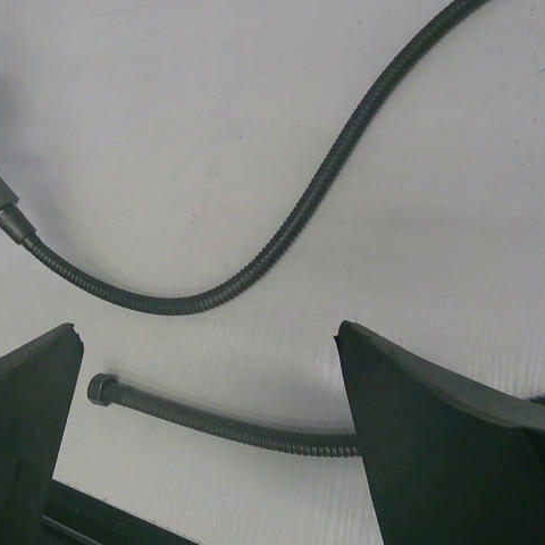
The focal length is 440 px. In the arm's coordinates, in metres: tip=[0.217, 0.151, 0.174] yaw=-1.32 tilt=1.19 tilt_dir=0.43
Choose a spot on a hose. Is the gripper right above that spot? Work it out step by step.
Hose: pixel (357, 125)
Where the gripper would land: (312, 364)
Offset right in the picture: about 0.042 m
Offset up in the picture: about 0.162 m
Picture right, in the arm's axes = (cos(yaw), sin(yaw)) = (cos(-1.32), sin(-1.32)) = (0.248, -0.969)
Picture up, in the arm's axes = (-sin(yaw), cos(yaw)) = (0.969, 0.248)
Move = offset right * picture right + offset up * picture up = 0.042 * (0.248, -0.969) + 0.162 * (0.969, 0.248) = (0.167, -0.001) m
Target = tip + move = (0.217, 0.151) + (0.167, -0.001) = (0.384, 0.150) m
Distance to move = sqrt(0.167^2 + (-0.001)^2) = 0.167 m
Lined up (within 0.02 m)? 0.167 >= 0.02, so no
